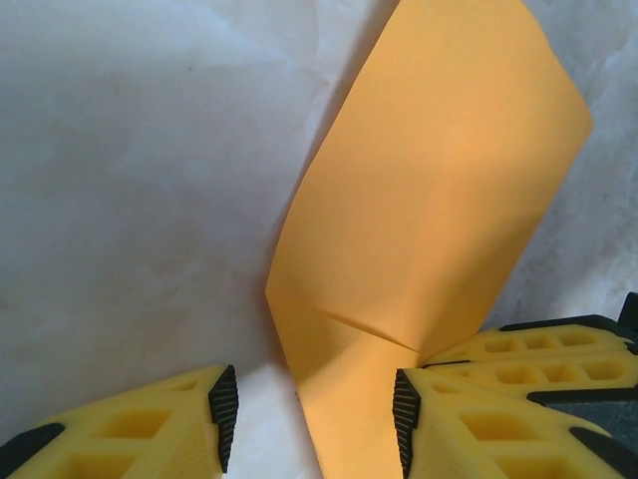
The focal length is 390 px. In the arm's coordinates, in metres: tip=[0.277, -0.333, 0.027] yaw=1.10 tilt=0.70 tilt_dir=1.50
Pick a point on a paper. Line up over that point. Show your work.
Paper: pixel (460, 130)
Where the gripper would land: (289, 367)
Offset right in the picture ≈ 0.063 m
Offset up in the picture ≈ 0.062 m
Picture right, in the arm's axes = (cos(yaw), sin(yaw)) = (cos(1.10), sin(1.10)) = (0.454, 0.891)
Picture up, in the arm's axes = (-sin(yaw), cos(yaw)) = (-0.891, 0.454)
Move = offset right * picture right + offset up * picture up = 0.063 * (0.454, 0.891) + 0.062 * (-0.891, 0.454) = (-0.027, 0.084) m
Goal = tip + move = (0.277, -0.333) + (-0.027, 0.084) = (0.250, -0.249) m
Distance to move = sqrt((-0.027)^2 + 0.084^2) = 0.088 m
Lined up before the move (within 0.02 m)? 0.088 >= 0.02, so no
